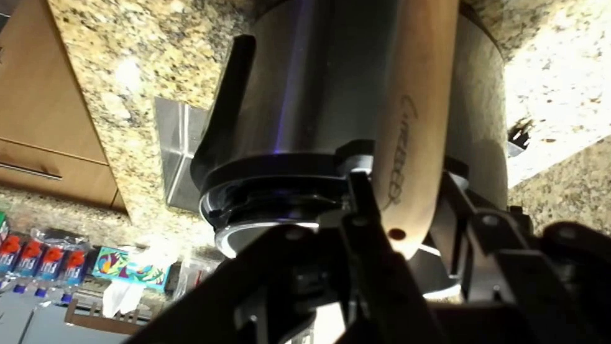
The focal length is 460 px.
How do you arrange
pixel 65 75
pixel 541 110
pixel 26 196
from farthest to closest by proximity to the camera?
pixel 65 75, pixel 26 196, pixel 541 110

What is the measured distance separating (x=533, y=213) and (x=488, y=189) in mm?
342

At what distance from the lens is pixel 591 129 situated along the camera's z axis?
485 mm

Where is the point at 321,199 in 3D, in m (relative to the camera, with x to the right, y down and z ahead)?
(0.010, 0.016, 0.269)

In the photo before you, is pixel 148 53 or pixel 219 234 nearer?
pixel 219 234

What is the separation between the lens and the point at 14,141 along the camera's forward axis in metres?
1.258

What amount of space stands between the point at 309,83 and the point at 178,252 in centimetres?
124.1

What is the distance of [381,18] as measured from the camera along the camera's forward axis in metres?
0.309

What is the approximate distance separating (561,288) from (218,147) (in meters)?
0.259

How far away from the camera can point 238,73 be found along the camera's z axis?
0.338m

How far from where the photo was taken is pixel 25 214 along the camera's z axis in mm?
1316

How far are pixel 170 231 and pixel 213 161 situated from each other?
0.951m

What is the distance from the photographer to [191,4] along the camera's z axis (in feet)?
1.400

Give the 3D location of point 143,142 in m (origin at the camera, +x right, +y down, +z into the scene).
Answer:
(-0.255, -0.047, 0.726)

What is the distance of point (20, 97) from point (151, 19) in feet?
3.511

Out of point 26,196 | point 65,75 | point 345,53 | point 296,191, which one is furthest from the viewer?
point 65,75

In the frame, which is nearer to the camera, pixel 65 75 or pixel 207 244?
pixel 207 244

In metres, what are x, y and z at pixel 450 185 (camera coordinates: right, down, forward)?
(0.051, 0.005, 0.157)

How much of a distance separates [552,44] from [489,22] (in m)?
0.061

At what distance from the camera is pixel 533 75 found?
42.8 cm

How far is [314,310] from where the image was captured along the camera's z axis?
4.86 inches

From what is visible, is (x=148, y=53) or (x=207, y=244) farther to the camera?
(x=207, y=244)

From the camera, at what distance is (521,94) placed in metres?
0.455
